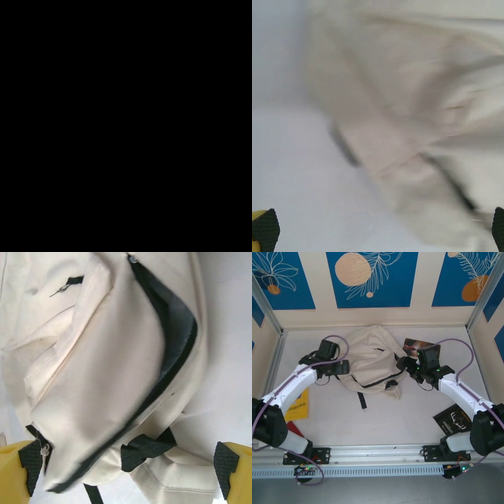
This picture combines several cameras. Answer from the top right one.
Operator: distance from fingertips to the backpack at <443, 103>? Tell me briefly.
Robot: It measures 6.3 in.
